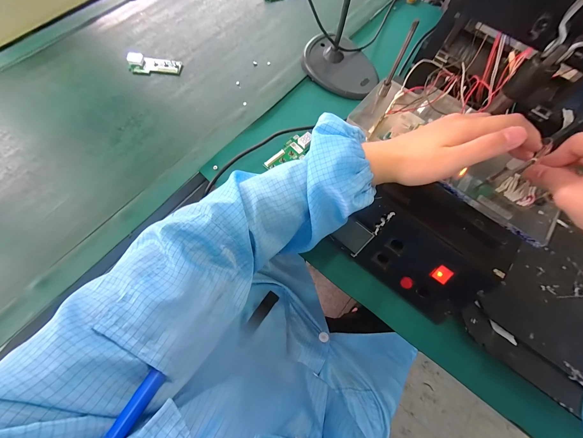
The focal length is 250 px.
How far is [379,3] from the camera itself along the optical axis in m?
0.574

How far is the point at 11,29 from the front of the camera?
53.1cm

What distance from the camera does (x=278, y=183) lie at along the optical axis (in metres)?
0.247

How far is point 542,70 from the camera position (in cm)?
20.6

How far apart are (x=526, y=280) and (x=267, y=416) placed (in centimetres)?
38.4

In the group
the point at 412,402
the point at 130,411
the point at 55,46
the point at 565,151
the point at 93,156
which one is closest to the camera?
the point at 130,411

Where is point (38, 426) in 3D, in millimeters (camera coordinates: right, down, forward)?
(-133, 109, 130)

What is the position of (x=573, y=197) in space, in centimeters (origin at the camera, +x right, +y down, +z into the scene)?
(22.7, -1.7, 19.9)

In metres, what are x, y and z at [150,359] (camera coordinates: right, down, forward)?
(-0.100, 0.099, 0.175)

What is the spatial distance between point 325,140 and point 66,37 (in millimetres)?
660

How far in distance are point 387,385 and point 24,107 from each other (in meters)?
0.846

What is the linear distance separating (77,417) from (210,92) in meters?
0.480

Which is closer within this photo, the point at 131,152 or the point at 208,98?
the point at 131,152

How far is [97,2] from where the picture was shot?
57.0 cm

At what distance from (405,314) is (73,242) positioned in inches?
18.83

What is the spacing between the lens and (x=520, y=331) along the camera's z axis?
319 mm

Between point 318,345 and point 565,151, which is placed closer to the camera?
point 565,151

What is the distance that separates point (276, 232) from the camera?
0.865ft

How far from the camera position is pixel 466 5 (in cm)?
23.8

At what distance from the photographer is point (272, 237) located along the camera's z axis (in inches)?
10.49

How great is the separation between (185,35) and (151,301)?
1.894 feet

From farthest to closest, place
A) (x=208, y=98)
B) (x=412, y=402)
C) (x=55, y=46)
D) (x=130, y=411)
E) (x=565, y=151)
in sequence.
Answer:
1. (x=412, y=402)
2. (x=55, y=46)
3. (x=208, y=98)
4. (x=565, y=151)
5. (x=130, y=411)

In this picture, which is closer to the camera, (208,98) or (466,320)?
(466,320)
